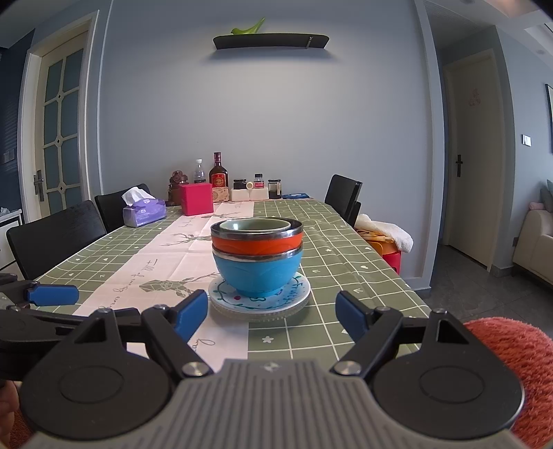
Query: Camera-to-blue bowl near (x=258, y=273) range? (Unit: cm)
Result: 32.3
Query: What's the distance to the orange bowl near (x=258, y=247) from the camera position? (Unit: cm)
Result: 31.2
Query: How far into the scene is the spot at (x=128, y=194), counting from the camera? (Unit: cm)
Result: 86.0
Query: Please determine how far apart the orange bowl near (x=258, y=247) and the blue bowl near (x=258, y=273) are. (Unit: cm)
Result: 3.5
